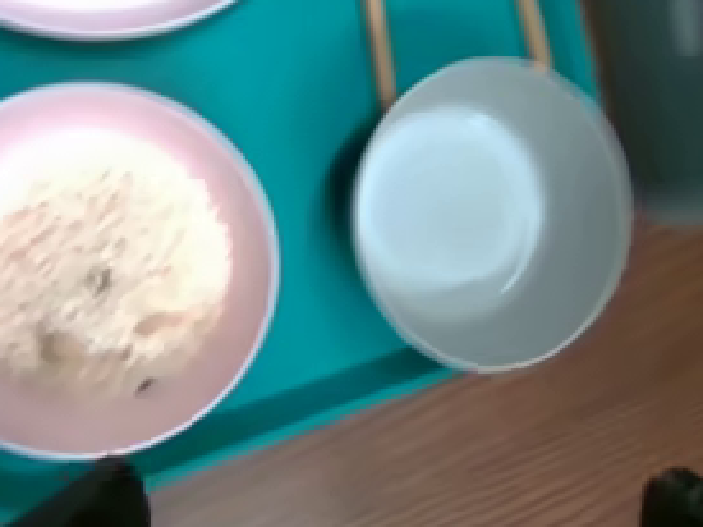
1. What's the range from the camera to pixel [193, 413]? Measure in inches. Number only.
11.4
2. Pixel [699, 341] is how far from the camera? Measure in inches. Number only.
16.3
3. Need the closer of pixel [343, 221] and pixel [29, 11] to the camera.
pixel [29, 11]
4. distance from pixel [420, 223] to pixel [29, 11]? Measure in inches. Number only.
6.8
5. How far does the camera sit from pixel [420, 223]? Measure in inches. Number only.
13.9
